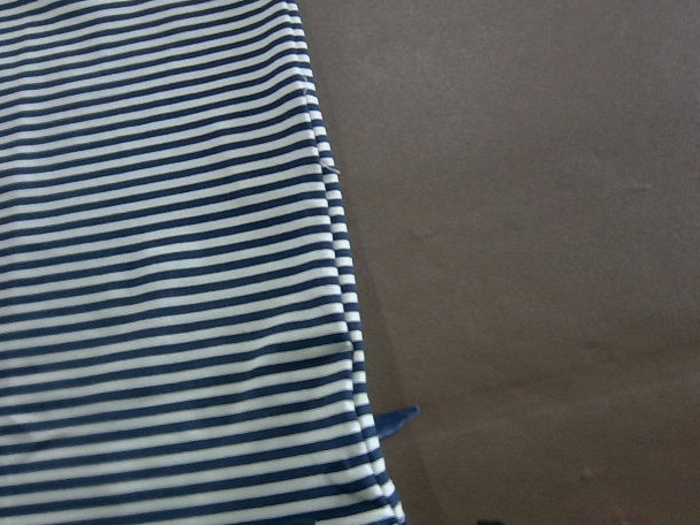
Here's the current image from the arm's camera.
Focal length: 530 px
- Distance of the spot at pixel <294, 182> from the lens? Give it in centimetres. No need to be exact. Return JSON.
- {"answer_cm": 19}
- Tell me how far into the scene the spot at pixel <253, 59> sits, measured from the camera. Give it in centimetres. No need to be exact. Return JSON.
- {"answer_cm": 20}
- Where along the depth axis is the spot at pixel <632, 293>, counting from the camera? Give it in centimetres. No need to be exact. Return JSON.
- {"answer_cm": 17}
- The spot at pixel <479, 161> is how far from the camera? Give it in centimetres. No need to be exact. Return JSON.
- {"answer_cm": 19}
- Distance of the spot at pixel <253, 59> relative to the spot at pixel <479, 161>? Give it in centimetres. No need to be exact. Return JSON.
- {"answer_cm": 9}
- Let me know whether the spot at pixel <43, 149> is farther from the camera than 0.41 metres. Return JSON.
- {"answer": false}
